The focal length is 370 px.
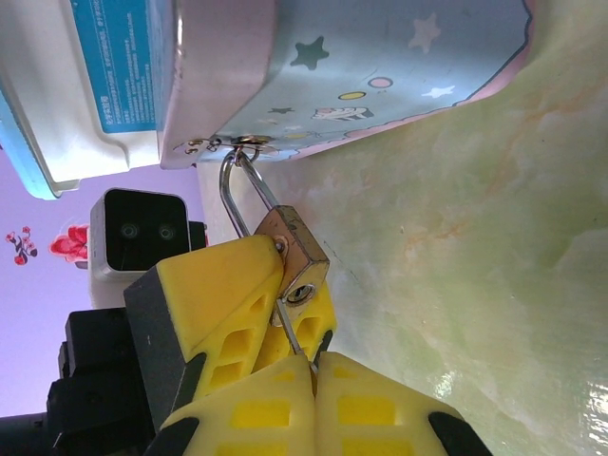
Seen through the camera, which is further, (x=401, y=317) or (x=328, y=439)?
(x=401, y=317)

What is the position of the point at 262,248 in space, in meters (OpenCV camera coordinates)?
(-0.013, 0.006, 0.110)

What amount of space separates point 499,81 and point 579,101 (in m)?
0.018

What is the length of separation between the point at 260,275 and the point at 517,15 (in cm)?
8.8

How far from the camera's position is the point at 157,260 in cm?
18.0

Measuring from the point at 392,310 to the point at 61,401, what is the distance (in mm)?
126

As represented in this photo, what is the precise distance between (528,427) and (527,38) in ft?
0.331

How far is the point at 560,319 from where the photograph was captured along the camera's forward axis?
0.292 feet

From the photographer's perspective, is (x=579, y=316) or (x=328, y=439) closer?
(x=328, y=439)

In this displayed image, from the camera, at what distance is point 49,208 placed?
2.277ft

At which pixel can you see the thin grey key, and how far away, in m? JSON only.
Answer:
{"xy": [288, 324], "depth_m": 0.112}

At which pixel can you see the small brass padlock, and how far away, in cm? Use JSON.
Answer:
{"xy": [300, 249], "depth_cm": 10.5}

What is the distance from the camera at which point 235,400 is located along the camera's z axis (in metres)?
0.070

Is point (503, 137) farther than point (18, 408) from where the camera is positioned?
No

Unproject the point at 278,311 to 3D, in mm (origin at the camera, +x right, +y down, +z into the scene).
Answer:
(-8, 25, 111)

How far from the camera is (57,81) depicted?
0.252 m

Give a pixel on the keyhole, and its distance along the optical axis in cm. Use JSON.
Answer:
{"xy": [300, 293], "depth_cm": 11.2}

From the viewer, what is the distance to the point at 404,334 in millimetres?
151

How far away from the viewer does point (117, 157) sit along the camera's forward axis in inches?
12.61

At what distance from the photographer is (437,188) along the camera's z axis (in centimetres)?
12.2
